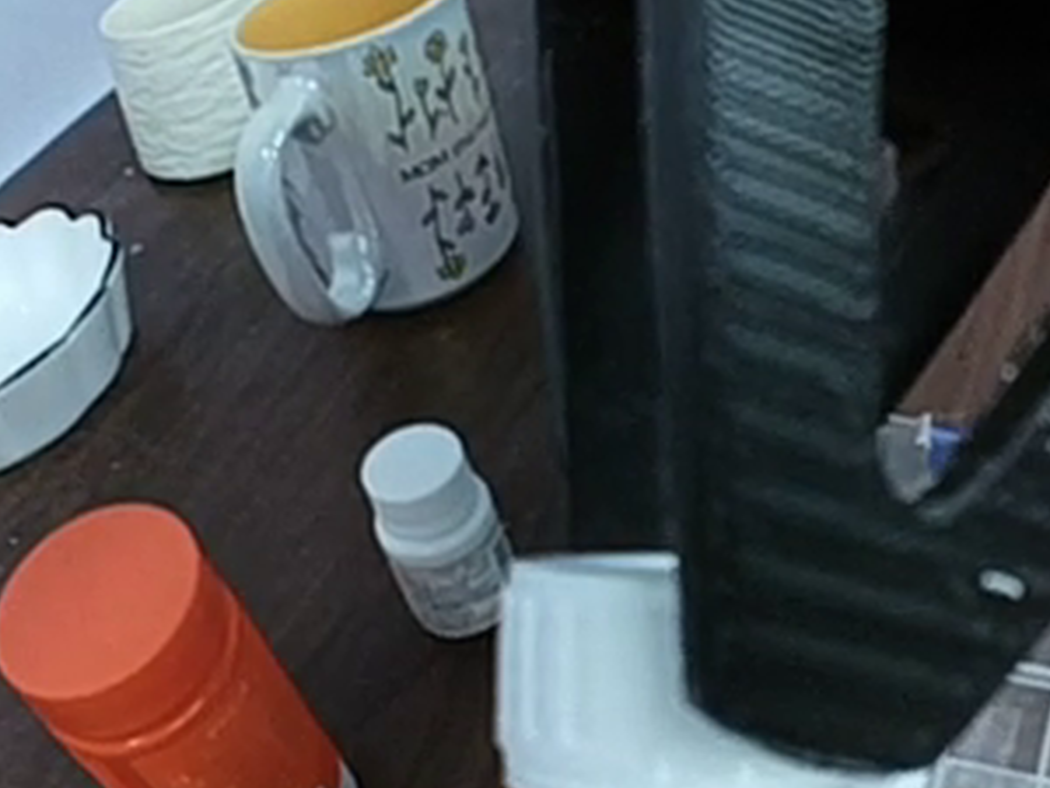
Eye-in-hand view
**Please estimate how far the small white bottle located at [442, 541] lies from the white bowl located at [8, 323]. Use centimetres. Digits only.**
30.3

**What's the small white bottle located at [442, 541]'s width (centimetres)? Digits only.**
3.3

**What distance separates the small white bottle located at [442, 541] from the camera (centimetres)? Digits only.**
31.2

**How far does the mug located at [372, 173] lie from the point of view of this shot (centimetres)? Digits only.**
39.8

